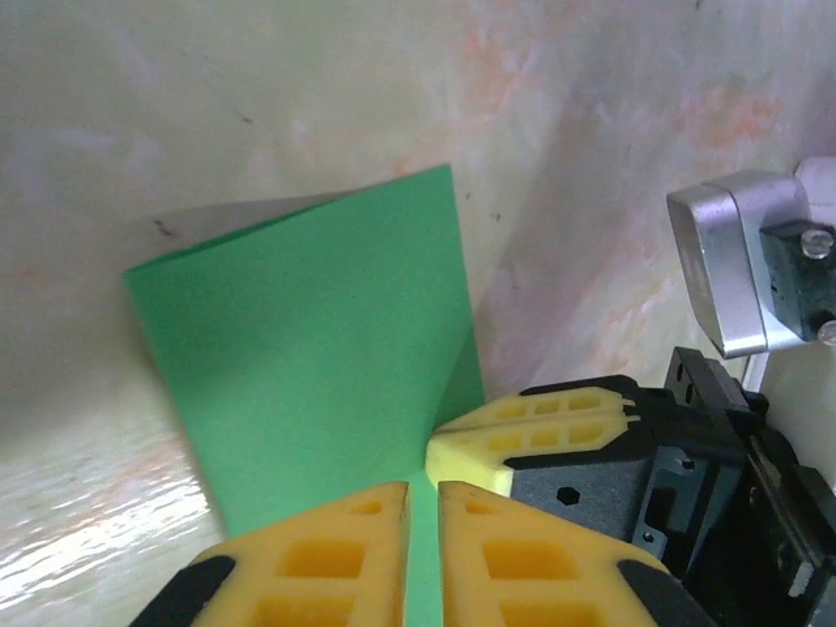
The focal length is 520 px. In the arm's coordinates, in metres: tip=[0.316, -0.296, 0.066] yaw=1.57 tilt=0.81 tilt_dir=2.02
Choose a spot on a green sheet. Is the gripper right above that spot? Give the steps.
Green sheet: at (308, 333)
Spot straight below the gripper: (286, 398)
Offset right in the image ≈ 0.007 m
Offset up in the image ≈ 0.016 m
Image right, in the arm's axes = (cos(yaw), sin(yaw)) = (cos(1.57), sin(1.57)) = (0.001, 1.000)
Image up, in the arm's axes = (-sin(yaw), cos(yaw)) = (-1.000, 0.001)
Move = offset right × image right + offset up × image up = 0.007 × (0.001, 1.000) + 0.016 × (-1.000, 0.001) = (-0.016, 0.007) m
Target = tip + move = (0.316, -0.296) + (-0.016, 0.007) = (0.300, -0.289) m
Distance to move = √((-0.016)² + 0.007²) = 0.017 m
Lined up (within 0.02 m)? 0.017 < 0.02, so yes
